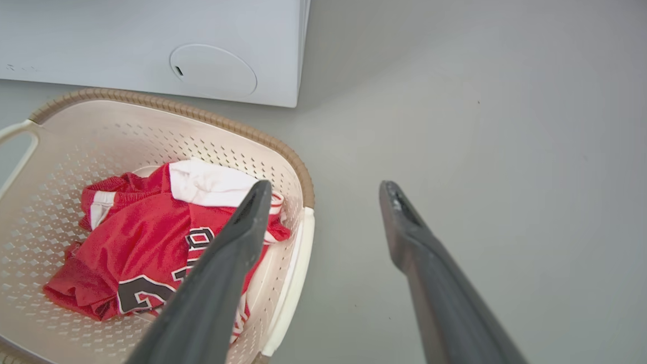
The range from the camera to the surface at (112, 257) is 30.1 centimeters.
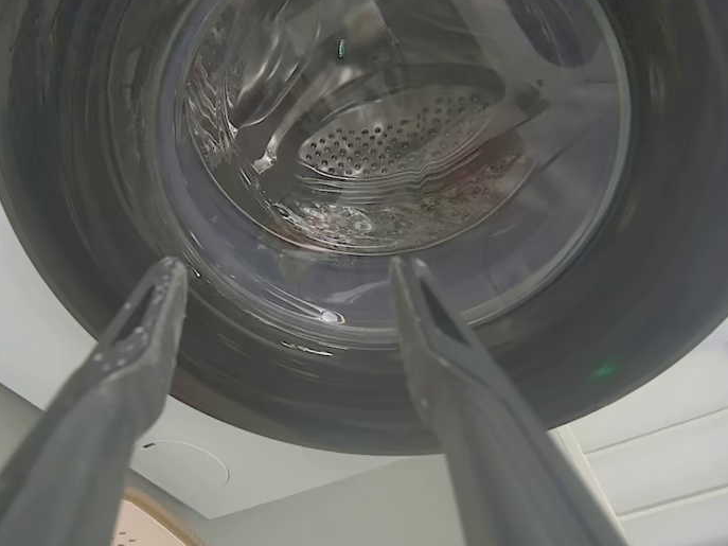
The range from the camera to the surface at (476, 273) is 42.1 centimeters.
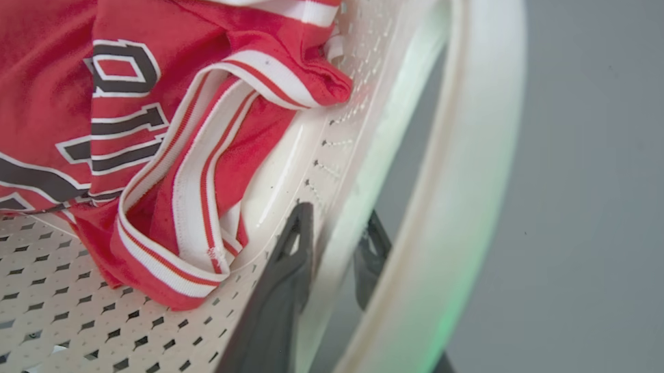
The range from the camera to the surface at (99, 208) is 19.1 centimeters.
